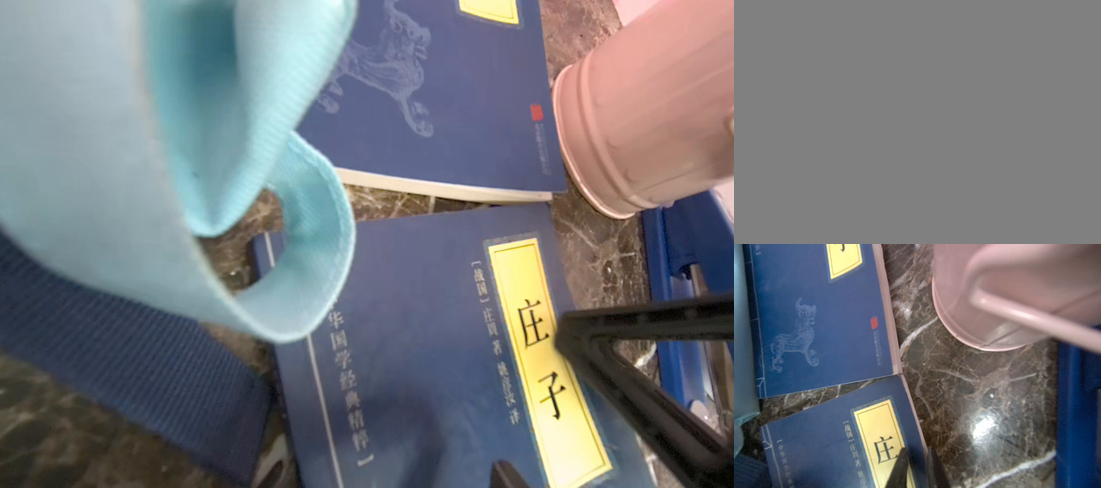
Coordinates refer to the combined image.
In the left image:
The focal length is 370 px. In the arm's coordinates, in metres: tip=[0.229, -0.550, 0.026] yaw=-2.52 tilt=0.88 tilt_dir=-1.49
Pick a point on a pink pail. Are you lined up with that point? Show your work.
Pink pail: at (675, 89)
Spot straight below the gripper: (370, 476)
Offset right in the image ≈ 0.121 m
Offset up in the image ≈ 0.137 m
Image right, in the arm's axes = (cos(yaw), sin(yaw)) = (cos(-2.52), sin(-2.52)) = (-0.813, -0.582)
Image up, in the arm's axes = (-sin(yaw), cos(yaw)) = (0.582, -0.813)
Move = offset right · image right + offset up · image up = 0.121 · (-0.813, -0.582) + 0.137 · (0.582, -0.813) = (-0.019, -0.182) m
Target = tip + move = (0.229, -0.550) + (-0.019, -0.182) = (0.210, -0.732) m
Length of the move = √((-0.019)² + (-0.182)²) = 0.183 m
Lined up (within 0.02 m)? 0.183 ≥ 0.02, so no
